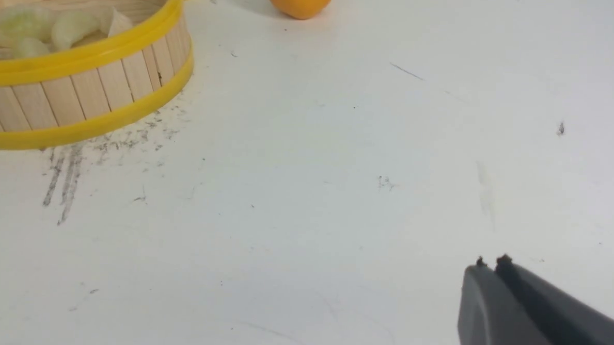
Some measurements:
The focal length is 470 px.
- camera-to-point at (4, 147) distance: 0.34 meters
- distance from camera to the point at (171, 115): 0.38 meters
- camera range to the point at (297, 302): 0.25 meters
